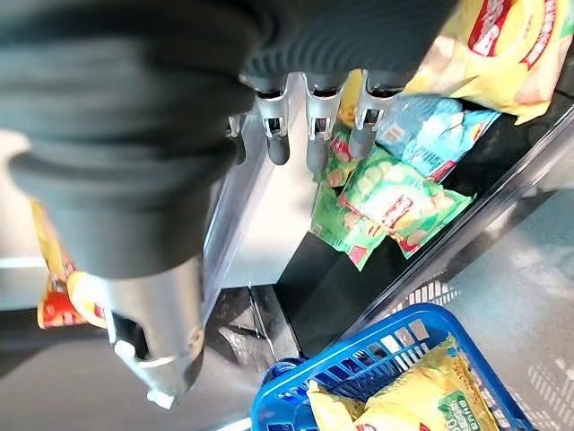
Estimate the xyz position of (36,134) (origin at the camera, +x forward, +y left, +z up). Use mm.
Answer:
(51, 42, 17)

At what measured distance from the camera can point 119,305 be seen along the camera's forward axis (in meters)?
0.08

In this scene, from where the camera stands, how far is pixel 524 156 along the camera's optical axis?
43.0cm

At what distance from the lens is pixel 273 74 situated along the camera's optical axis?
8.5cm

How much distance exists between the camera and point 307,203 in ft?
2.24

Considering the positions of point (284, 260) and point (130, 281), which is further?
point (284, 260)

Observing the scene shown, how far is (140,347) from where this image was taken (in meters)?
0.10

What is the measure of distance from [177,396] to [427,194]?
50.0 cm

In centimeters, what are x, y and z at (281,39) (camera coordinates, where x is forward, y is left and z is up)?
(6.4, -0.2, 4.2)

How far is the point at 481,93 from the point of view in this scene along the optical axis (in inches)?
15.18

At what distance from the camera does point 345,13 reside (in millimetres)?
63

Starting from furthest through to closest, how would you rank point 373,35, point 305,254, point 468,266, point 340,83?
point 305,254 > point 468,266 > point 340,83 > point 373,35

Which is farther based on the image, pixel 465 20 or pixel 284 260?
pixel 284 260

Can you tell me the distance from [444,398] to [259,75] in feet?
1.19

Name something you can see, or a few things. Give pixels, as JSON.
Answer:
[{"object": "green snack bags", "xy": [390, 210]}]

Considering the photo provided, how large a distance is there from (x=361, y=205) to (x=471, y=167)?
0.615 ft

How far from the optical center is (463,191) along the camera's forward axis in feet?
1.63

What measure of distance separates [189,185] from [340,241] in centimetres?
54.1
